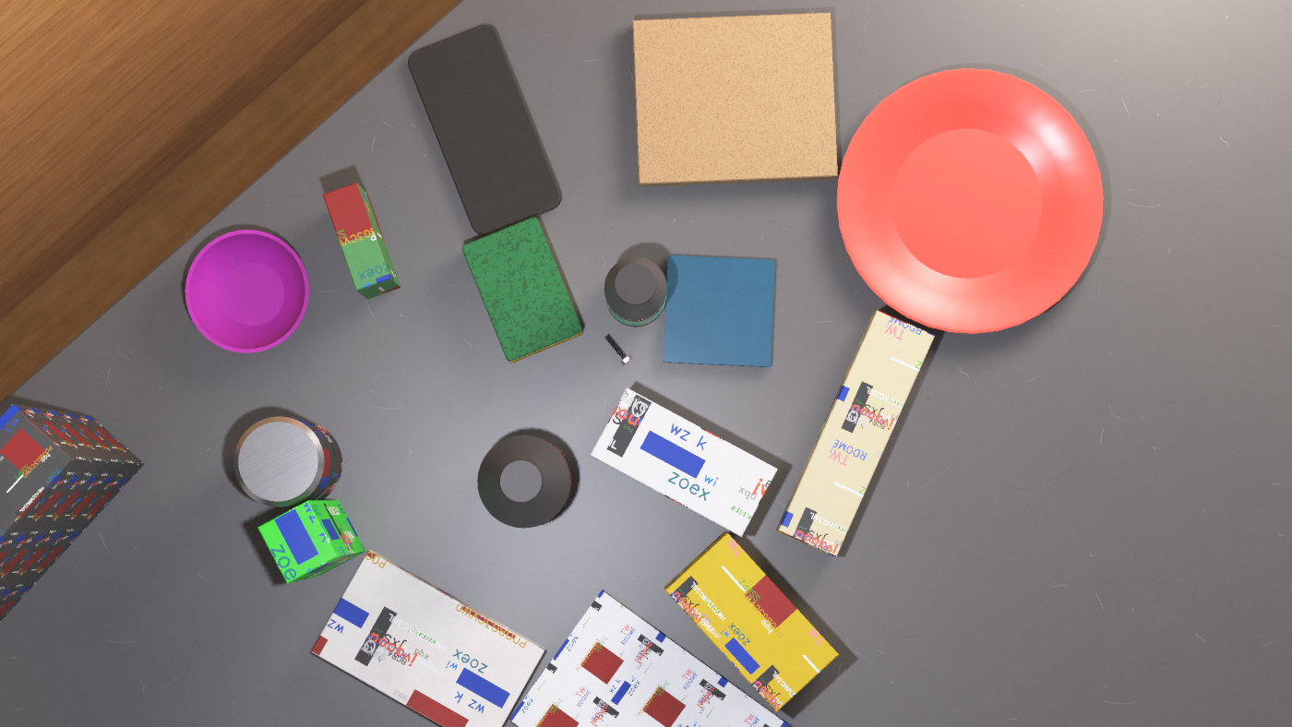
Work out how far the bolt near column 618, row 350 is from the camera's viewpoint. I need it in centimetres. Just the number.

196

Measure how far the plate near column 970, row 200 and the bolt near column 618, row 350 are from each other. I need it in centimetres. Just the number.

30

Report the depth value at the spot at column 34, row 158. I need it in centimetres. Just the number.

224

